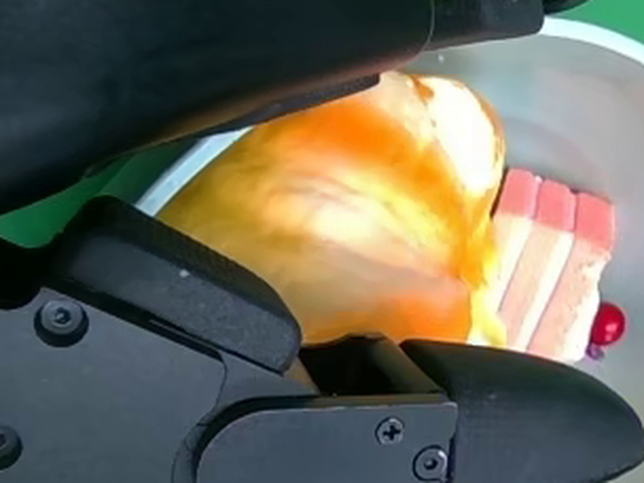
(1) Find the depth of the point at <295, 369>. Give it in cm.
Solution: 11.2
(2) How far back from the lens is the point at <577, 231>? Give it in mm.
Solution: 228
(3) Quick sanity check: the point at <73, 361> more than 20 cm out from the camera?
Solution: No
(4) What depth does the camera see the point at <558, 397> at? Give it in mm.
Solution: 124
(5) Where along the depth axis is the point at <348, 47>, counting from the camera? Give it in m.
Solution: 0.093
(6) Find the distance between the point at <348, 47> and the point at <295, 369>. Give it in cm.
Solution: 4.3
